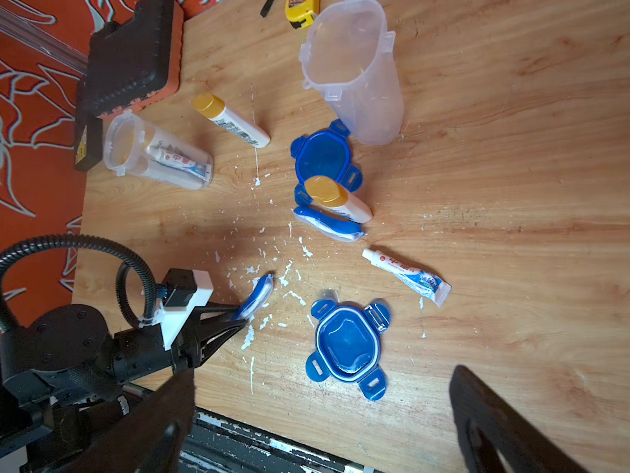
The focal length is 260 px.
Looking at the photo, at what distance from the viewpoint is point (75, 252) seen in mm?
715

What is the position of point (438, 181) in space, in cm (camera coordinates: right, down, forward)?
(14.7, -6.1, 30.9)

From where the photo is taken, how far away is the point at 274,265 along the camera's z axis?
40.6 centimetres

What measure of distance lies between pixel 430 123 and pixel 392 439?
1.155 feet

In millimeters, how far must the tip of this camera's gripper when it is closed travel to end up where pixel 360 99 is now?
227

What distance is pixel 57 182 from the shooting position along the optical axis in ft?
2.290

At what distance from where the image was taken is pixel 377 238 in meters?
0.336

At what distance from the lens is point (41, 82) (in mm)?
682

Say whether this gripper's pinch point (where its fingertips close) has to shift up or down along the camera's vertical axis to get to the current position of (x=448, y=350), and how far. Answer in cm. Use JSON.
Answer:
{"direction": "down", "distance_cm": 6.7}

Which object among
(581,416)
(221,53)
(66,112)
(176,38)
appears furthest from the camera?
(66,112)

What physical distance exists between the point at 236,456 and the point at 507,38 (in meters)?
0.625

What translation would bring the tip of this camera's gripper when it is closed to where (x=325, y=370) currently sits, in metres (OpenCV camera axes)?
(0.011, 0.112, 0.248)

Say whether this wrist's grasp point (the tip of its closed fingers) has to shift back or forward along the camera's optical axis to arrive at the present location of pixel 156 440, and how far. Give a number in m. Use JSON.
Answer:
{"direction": "back", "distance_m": 0.017}

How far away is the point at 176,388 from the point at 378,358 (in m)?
0.276

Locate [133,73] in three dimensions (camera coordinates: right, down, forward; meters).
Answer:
(-0.369, -0.311, 0.545)

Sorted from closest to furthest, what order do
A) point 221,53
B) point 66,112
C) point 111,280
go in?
point 221,53
point 111,280
point 66,112

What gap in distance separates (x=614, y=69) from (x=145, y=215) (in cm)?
73.3

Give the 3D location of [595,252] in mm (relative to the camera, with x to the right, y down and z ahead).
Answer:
(263, 14, 239)

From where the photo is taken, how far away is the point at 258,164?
0.442 meters

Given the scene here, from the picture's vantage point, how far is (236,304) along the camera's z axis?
1.394ft

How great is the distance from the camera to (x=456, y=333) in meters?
0.285

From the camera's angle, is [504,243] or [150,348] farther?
[150,348]

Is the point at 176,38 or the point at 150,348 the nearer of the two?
the point at 150,348

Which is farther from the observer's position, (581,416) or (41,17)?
(41,17)

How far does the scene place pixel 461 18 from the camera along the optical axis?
314 millimetres

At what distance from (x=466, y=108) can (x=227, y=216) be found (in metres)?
0.380

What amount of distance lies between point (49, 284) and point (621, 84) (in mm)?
1072
